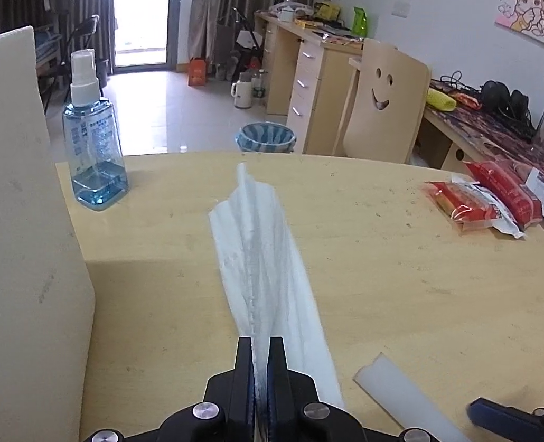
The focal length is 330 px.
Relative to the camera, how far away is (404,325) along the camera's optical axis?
190 mm

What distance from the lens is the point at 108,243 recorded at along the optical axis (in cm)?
20.5

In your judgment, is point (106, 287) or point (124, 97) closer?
point (106, 287)

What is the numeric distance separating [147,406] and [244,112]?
2.331 meters

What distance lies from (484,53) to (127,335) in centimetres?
144.2

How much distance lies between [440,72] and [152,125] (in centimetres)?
171.1

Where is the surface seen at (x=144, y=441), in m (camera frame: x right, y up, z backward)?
(-0.031, -0.053, -0.061)

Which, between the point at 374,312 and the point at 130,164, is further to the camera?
the point at 130,164

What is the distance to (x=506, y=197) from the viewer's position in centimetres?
33.9

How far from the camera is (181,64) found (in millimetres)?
3011

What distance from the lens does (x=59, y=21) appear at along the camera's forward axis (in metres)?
2.160

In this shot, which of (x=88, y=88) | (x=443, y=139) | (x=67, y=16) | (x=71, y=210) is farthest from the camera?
(x=67, y=16)

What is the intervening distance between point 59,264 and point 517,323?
31.8 cm

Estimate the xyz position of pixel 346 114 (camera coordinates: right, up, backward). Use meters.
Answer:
(0.268, 0.388, -1.110)

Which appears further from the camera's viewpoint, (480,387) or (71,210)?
(71,210)

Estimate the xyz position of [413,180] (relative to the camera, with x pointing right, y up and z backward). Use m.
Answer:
(0.159, 0.049, -0.343)

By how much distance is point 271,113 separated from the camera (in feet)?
7.495

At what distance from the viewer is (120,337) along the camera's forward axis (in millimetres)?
155

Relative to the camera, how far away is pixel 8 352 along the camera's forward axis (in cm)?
7.1

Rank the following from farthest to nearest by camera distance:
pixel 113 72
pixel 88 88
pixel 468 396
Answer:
1. pixel 113 72
2. pixel 88 88
3. pixel 468 396

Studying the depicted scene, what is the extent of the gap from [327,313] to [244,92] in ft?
7.621

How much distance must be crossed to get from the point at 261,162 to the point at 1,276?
258 mm

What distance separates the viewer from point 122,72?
9.470 feet
